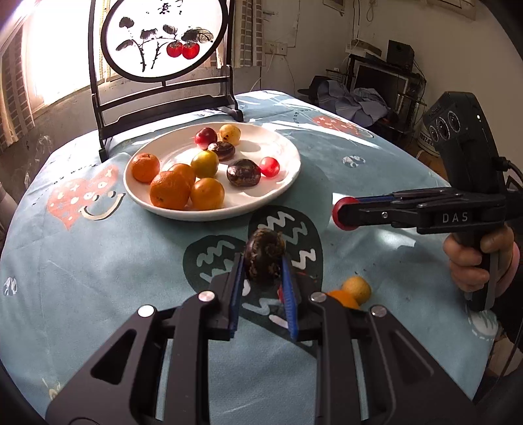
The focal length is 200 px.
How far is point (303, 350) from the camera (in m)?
0.126
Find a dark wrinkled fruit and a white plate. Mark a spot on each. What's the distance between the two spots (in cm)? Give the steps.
Dark wrinkled fruit: pixel (264, 258), depth ≈ 12.3 cm
White plate: pixel (287, 154), depth ≈ 29.9 cm
Offset across the image ≈ 12.0 cm
Depth offset = 29.9 − 12.3 = 17.6 cm
Straight-line distance = √(offset across the image² + depth offset²) = √(12.0² + 17.6²) = 21.3 cm
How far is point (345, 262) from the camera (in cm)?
19.2
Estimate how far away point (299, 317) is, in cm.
7.2
